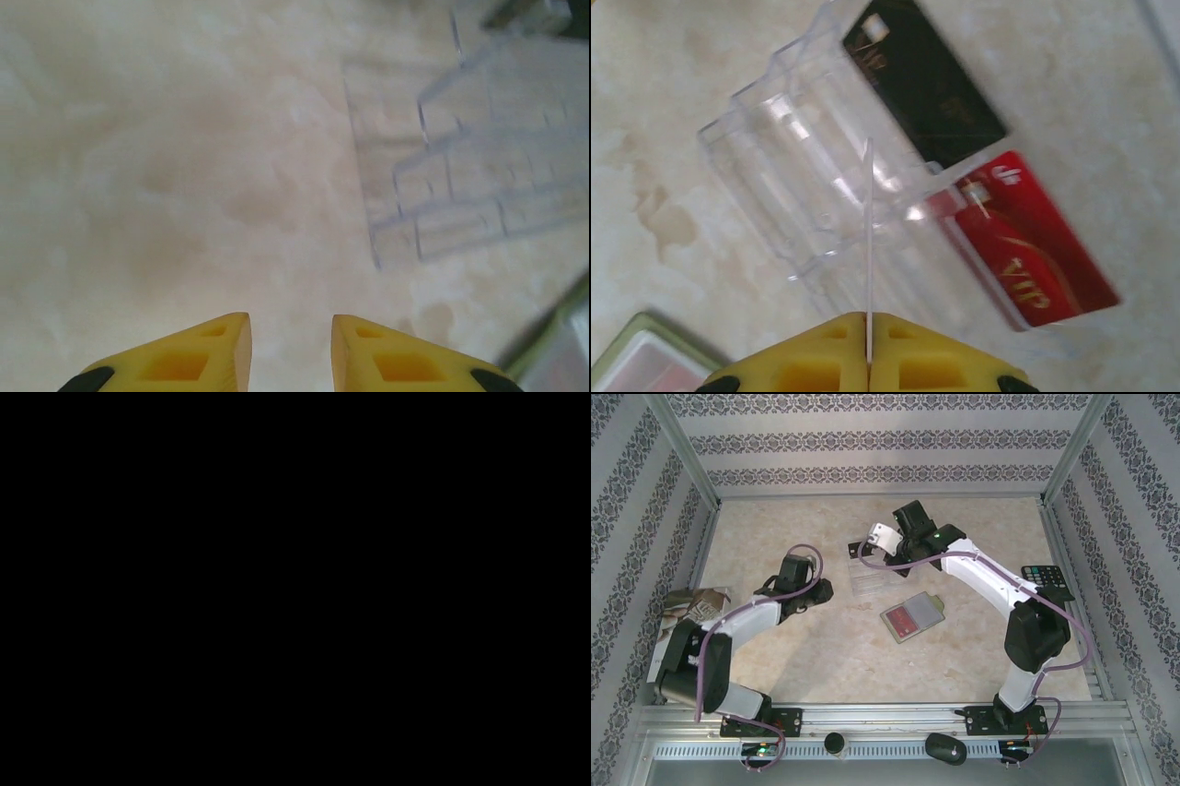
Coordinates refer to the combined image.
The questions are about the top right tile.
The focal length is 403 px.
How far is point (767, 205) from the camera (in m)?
0.255
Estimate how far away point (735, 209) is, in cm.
25.0
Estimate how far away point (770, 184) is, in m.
0.257
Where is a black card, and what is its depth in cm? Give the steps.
Position in the image: (927, 78)
Edge pixels: (867, 5), (972, 155)
Size in pixels = √((972 - 867)² + (155 - 5)²) = 183 px
Actual size ≈ 8.5 cm
Depth = focal length · actual size / size in pixels = 403 · 8.5 / 183 = 18.7 cm
